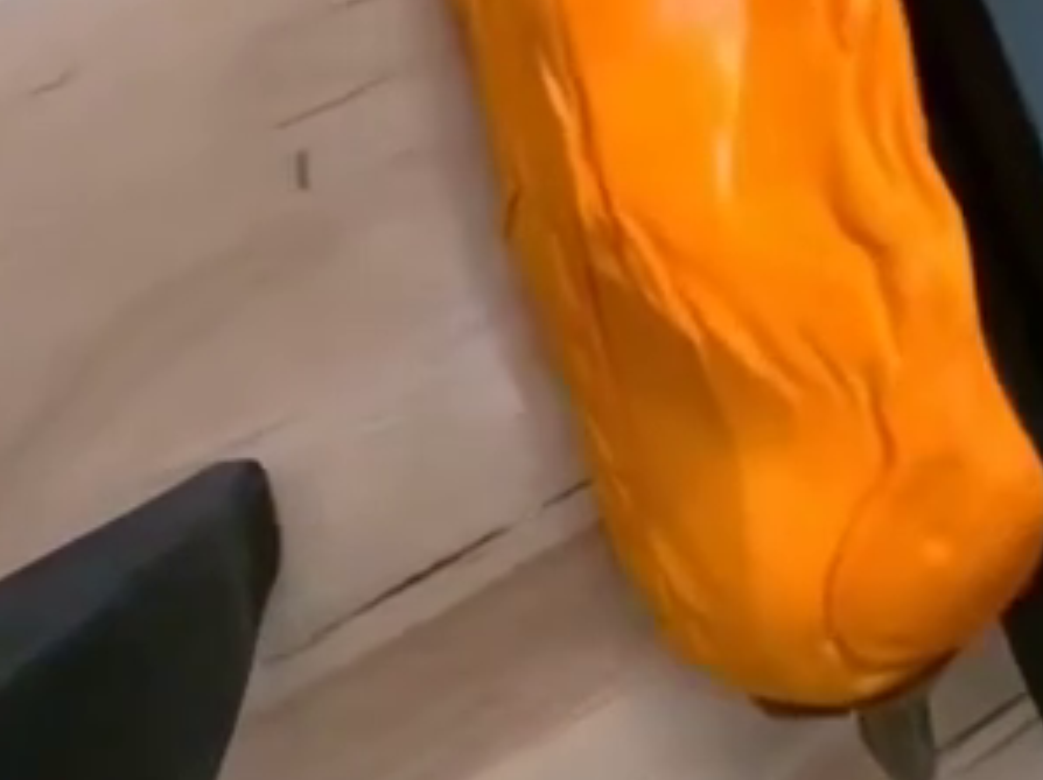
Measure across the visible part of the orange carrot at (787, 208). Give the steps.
Actual size ≈ 3.6 cm
Edge pixels: (521, 277), (938, 170)
Apparent size = sqrt((938 - 521)^2 + (277 - 170)^2) = 431 px
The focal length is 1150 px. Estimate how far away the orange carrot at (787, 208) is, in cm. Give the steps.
Distance from the camera = focal length * actual size / apparent size = 1150 * 3.6 / 431 = 9.6 cm
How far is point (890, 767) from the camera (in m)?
0.130
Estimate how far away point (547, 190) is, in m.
0.095
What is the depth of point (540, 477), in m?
0.120
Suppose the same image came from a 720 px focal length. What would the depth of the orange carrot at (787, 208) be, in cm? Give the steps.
Distance from the camera = focal length * actual size / apparent size = 720 * 3.6 / 431 = 6.0 cm
